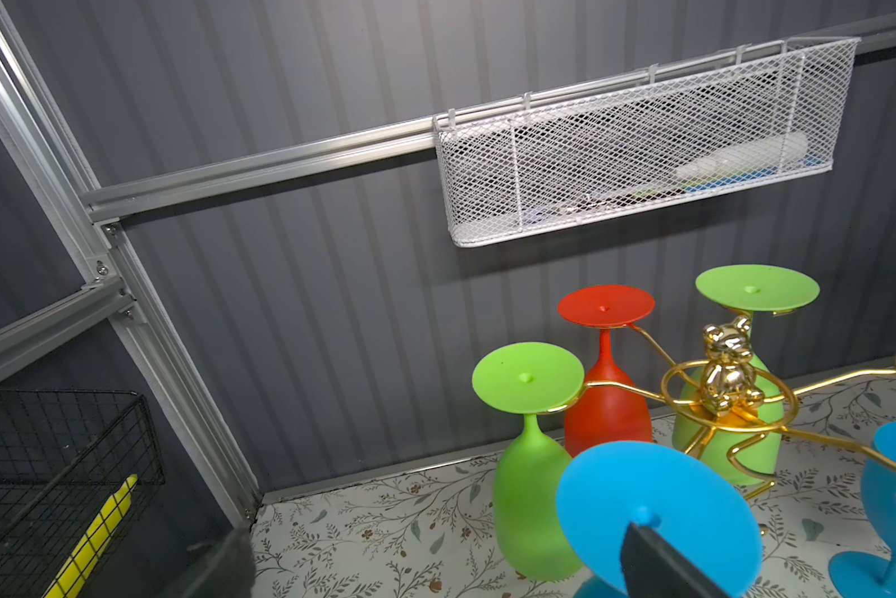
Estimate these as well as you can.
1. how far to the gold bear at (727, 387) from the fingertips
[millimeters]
Around 211 mm
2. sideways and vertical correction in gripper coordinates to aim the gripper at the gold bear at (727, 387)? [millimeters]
170 mm to the right, 37 mm down
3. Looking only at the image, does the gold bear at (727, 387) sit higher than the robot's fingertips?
Yes
